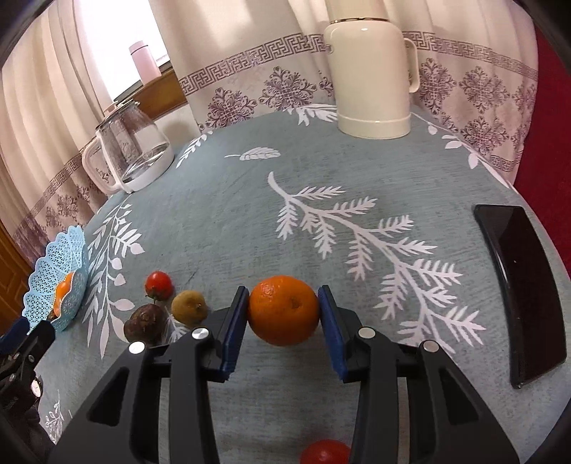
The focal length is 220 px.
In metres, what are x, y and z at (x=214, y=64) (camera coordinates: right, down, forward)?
(-0.168, -0.417, 0.398)

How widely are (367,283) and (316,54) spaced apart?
0.506 metres

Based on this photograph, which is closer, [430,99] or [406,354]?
[406,354]

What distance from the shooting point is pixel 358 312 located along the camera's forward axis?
0.130 m

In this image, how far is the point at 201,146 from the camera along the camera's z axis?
0.426 m

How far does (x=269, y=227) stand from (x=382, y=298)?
0.118m

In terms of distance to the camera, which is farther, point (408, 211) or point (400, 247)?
point (408, 211)

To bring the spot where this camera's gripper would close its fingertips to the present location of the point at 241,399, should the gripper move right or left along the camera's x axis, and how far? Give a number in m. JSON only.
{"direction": "left", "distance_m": 0.028}

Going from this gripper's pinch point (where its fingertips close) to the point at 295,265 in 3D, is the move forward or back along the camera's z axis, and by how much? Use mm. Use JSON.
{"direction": "forward", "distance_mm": 40}

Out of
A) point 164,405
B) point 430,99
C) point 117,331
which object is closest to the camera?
point 164,405

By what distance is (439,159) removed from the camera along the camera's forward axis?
210 mm

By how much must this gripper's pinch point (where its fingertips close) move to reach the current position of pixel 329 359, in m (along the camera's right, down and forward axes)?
(0.027, 0.038, -0.013)

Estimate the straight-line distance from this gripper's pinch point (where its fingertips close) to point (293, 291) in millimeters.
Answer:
26

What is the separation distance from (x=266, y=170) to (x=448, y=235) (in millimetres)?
222

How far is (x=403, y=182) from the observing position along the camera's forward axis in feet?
0.657

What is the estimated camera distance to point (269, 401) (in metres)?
0.105

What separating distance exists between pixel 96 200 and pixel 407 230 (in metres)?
0.941

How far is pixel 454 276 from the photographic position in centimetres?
12.3

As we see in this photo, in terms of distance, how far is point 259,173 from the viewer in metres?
0.274

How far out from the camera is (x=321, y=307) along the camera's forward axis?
4.19 inches

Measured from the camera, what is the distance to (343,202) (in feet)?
0.662

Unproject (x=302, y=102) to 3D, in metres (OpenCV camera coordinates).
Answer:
(0.046, -0.325, 0.467)

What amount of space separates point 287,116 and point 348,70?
7.77 inches

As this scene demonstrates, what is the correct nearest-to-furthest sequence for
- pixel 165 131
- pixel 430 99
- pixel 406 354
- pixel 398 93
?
1. pixel 406 354
2. pixel 398 93
3. pixel 430 99
4. pixel 165 131

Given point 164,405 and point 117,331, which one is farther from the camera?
point 117,331

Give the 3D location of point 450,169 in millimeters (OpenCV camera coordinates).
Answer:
(196, -78, 194)

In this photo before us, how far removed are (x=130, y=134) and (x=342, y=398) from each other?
21.07 inches
